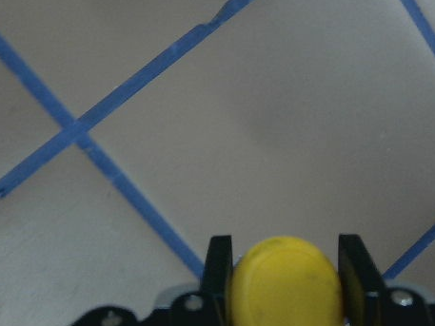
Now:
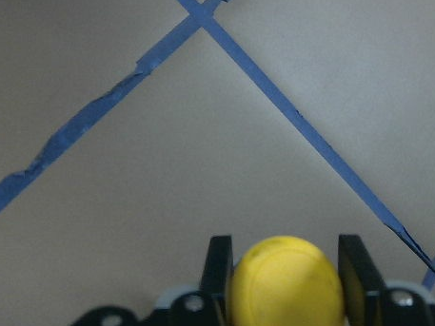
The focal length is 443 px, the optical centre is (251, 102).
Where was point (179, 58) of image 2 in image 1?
out of view
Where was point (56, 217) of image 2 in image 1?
[225, 60]
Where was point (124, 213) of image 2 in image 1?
[270, 66]
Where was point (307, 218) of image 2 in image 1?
[408, 98]
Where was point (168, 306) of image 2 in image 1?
on the gripper
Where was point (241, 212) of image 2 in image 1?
[355, 83]
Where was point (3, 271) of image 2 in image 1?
[189, 90]
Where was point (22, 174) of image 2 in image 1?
[206, 25]
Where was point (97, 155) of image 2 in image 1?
[257, 20]
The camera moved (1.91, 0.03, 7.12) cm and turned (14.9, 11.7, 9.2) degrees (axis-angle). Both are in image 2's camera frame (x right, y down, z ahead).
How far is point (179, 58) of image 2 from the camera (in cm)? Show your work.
Match in image 1: out of view, so can't triangulate
Depth: about 25.9 cm
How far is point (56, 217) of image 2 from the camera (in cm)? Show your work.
Match in image 1: (225, 60)
Lens distortion: small
Corrected for the turn = (225, 60) rotated by (-14.9, -11.7, -9.2) degrees = (134, 189)
Parallax in x = 134 - 56 = 78 px
Pixels from centre = 134 - 251 = -117 px
Depth = (focal length * move right - pixels from centre * move ahead) / parallax = (443 * 1.91 - (-117) * 7.12) / 78 = (846.13 - (-833.04)) / 78 = 1679.17 / 78 = 21.5 cm
